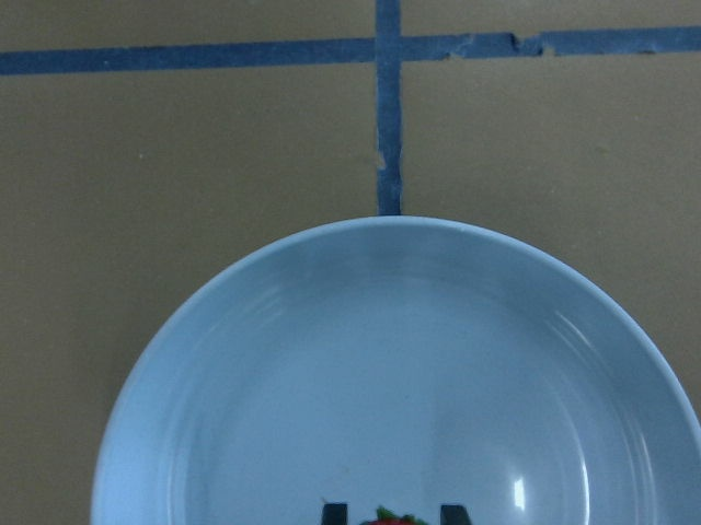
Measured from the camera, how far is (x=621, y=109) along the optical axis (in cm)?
18.7

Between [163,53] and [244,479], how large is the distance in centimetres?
16.7

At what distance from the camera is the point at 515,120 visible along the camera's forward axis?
19.0 cm

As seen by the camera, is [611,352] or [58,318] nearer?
[611,352]

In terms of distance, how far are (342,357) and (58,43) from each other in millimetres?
170

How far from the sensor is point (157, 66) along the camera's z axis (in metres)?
0.201

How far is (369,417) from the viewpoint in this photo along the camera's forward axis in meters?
0.184

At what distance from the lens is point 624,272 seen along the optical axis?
0.603ft

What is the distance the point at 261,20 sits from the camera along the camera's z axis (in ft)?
0.652

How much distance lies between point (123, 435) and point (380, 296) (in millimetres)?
99

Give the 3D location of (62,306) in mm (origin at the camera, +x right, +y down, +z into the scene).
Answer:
(-113, 18, 197)

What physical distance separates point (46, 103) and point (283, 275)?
12.3 centimetres

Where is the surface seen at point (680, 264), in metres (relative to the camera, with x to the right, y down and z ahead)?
(0.119, 0.001, 0.183)

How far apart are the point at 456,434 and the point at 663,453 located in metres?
0.067

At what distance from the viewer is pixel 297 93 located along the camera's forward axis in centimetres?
19.6

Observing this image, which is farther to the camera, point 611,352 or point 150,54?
point 150,54

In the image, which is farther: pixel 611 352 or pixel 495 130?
pixel 495 130

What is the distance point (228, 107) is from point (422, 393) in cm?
13.1

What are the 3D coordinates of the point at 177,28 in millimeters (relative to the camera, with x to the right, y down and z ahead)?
(-69, -92, 201)

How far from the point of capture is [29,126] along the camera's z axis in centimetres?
20.3

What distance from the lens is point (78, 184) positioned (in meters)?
0.200
